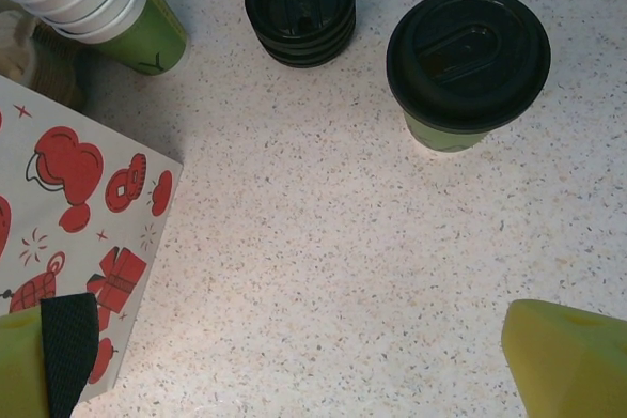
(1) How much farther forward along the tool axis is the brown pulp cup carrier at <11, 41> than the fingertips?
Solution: 31.2 centimetres forward.
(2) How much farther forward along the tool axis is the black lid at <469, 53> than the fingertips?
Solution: 16.7 centimetres forward.
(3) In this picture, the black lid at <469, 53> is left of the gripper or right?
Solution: Right, judging by the image.
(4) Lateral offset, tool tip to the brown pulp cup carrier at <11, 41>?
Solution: It comes to 25.1 centimetres left.
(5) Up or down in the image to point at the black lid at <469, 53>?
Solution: Move the hand up.
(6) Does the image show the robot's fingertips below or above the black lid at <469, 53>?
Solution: In the image, the robot's fingertips are below the black lid at <469, 53>.
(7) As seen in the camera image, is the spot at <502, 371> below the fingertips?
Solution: Yes.
